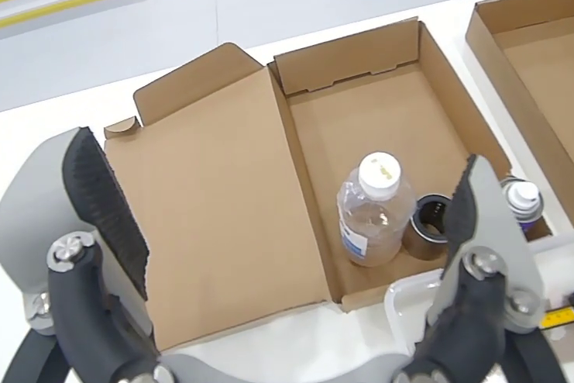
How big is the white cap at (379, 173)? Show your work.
Actual span ≈ 3.5 cm
Opposite edges: (379, 152), (379, 200)
Span in pixels = 200 - 152 = 48 px
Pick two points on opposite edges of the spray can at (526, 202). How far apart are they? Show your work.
Actual span ≈ 4.4 cm
Opposite edges: (511, 176), (536, 220)
Span in pixels = √((536 - 511)² + (220 - 176)²) = 51 px
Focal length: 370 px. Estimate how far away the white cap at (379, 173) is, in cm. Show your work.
Distance = focal length · actual span / span in pixels = 370 · 3.5 / 48 = 27.0 cm
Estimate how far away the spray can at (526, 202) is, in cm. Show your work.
Distance = focal length · actual span / span in pixels = 370 · 4.4 / 51 = 31.9 cm
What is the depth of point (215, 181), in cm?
44.8
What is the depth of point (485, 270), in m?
0.086
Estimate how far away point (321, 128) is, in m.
0.511
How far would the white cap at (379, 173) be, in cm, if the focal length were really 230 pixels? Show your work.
Distance = focal length · actual span / span in pixels = 230 · 3.5 / 48 = 16.8 cm
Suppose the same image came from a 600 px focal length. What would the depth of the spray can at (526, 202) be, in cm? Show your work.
Distance = focal length · actual span / span in pixels = 600 · 4.4 / 51 = 51.8 cm
